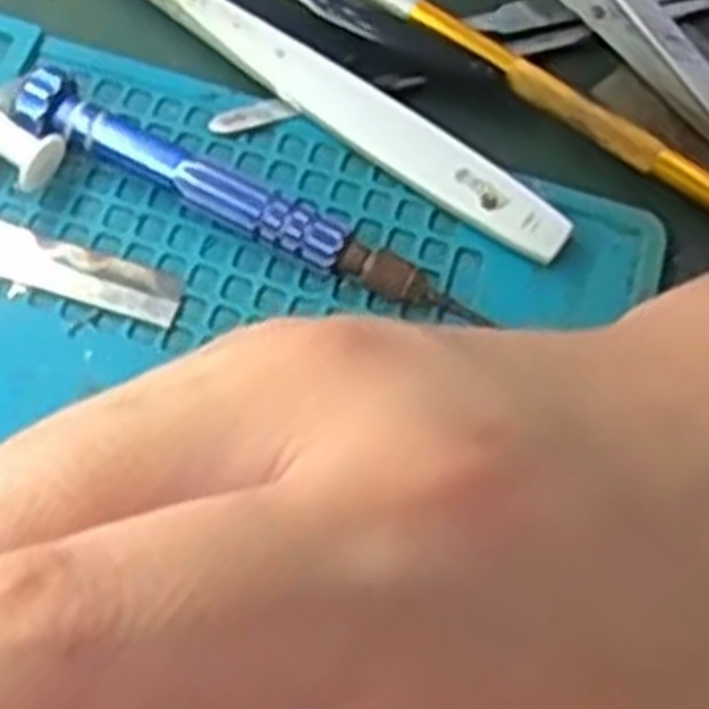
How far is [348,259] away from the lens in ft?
0.940

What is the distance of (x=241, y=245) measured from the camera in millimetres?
293

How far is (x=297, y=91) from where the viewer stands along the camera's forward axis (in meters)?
0.303

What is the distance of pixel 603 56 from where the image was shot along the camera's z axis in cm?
32.0

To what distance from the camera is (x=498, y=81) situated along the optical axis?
0.307 m

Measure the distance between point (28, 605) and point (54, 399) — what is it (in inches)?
6.52

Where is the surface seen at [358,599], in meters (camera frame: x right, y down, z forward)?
(0.000, 0.023, 0.128)

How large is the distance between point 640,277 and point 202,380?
0.172m

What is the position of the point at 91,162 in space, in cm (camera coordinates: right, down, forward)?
(-6.2, -4.5, 29.7)

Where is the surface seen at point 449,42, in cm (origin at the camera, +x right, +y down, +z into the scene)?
(2.4, -7.7, 30.8)

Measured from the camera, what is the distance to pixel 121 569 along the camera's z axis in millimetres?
122

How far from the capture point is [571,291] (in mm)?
297

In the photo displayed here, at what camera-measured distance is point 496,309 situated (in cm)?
29.3

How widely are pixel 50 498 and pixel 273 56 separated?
187mm

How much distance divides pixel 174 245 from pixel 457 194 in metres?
0.066

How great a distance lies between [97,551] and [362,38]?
0.698ft

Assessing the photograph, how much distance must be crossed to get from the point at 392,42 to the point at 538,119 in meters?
0.041

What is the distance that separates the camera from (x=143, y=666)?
0.119 metres
